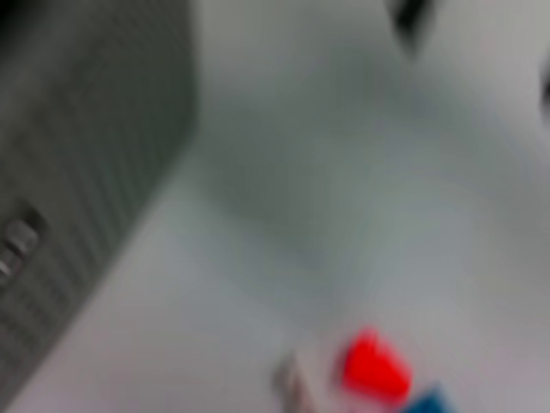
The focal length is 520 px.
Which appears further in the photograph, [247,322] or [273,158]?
[273,158]

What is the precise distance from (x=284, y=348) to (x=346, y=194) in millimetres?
110

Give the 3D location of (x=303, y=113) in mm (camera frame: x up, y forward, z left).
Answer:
(68, 367, -24)

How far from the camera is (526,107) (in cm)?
39.8

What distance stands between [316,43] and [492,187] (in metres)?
0.164

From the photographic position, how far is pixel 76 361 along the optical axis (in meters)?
0.274

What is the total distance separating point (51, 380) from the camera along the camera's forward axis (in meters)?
0.268

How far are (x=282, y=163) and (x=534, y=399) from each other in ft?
0.675

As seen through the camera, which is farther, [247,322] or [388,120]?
[388,120]

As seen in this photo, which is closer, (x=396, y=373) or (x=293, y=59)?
(x=396, y=373)

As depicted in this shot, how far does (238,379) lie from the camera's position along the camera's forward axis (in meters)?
0.283

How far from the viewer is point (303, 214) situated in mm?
333

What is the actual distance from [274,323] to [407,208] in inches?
4.72

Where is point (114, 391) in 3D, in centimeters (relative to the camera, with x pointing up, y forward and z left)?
(-9.3, 27.1, 7.9)

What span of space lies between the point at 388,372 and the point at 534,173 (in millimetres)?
184

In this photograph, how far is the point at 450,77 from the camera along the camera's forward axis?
15.75 inches

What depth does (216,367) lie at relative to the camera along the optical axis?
28.4 cm

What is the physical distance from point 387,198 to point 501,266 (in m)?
0.084

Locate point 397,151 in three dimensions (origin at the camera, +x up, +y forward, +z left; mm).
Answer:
(41, 365, -89)

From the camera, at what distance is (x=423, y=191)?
35.4cm

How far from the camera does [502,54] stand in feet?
1.369
